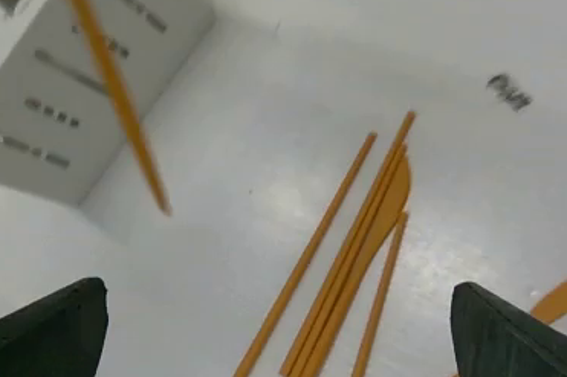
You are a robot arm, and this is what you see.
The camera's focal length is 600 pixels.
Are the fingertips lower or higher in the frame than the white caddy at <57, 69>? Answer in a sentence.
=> In the frame, the fingertips appear lower than the white caddy at <57, 69>.
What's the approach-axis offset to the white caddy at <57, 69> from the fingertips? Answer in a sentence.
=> The approach depth from the fingertips to the white caddy at <57, 69> is about 24.4cm.
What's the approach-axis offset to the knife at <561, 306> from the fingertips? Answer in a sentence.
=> The approach depth from the fingertips to the knife at <561, 306> is about 9.3cm.
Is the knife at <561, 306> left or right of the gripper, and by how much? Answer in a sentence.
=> Compared with the fingertips, the knife at <561, 306> sits off to the side by 14.9cm right.
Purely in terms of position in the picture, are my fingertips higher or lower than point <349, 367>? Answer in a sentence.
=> In the picture, the fingertips appear higher than point <349, 367>.
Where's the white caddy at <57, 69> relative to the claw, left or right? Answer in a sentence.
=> Relative to my fingers, the white caddy at <57, 69> is on my left.
